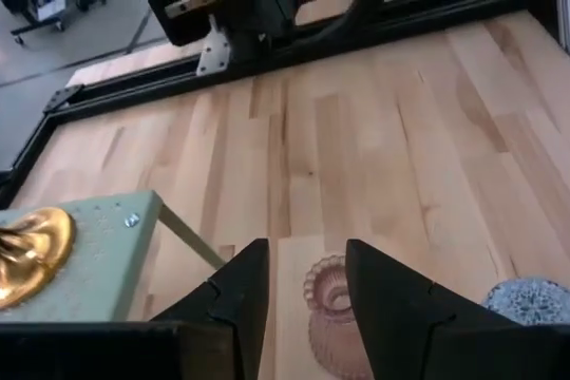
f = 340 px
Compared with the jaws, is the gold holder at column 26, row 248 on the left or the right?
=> That's left.
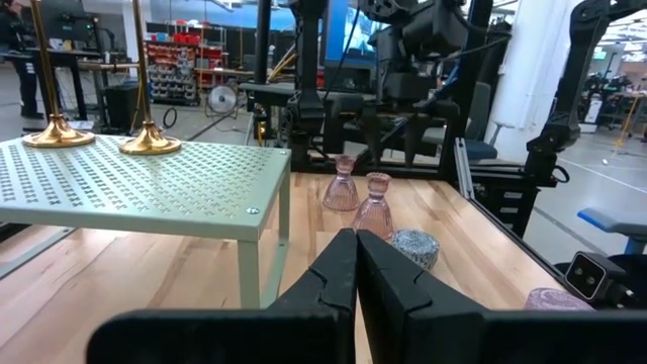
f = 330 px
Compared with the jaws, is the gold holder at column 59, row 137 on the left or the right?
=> That's left.
